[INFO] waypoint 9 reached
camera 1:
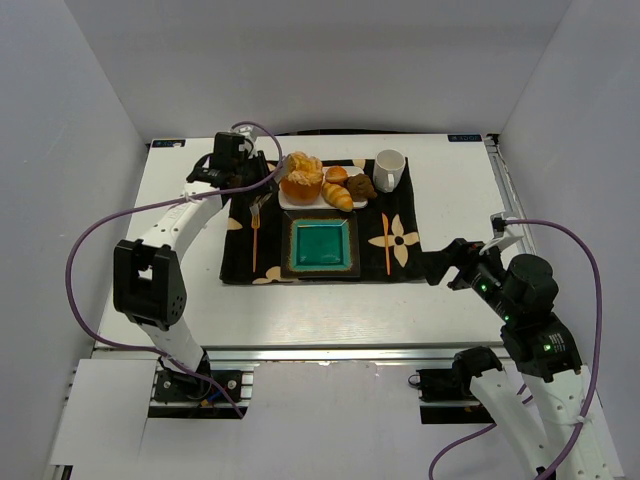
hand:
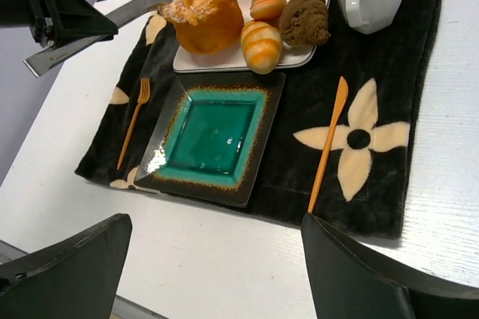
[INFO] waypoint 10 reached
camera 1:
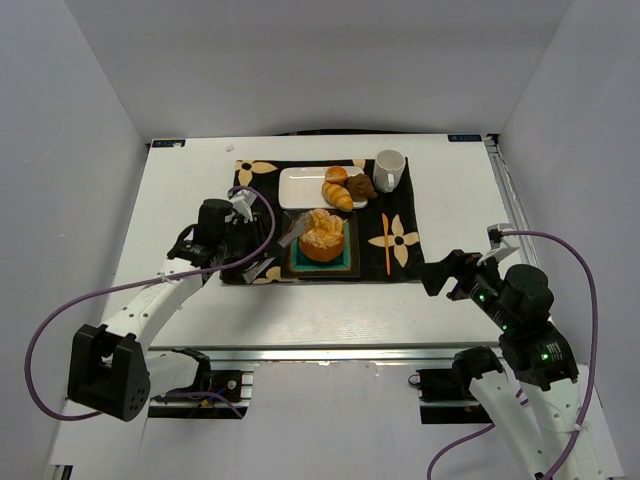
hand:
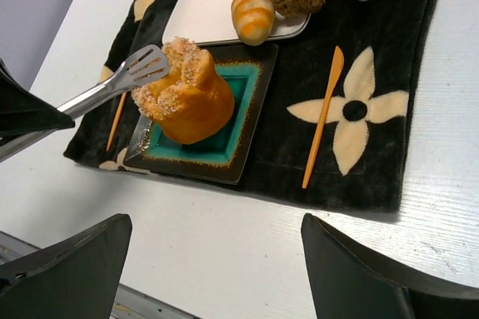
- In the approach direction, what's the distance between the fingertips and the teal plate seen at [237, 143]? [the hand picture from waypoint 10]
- About 9.1 inches
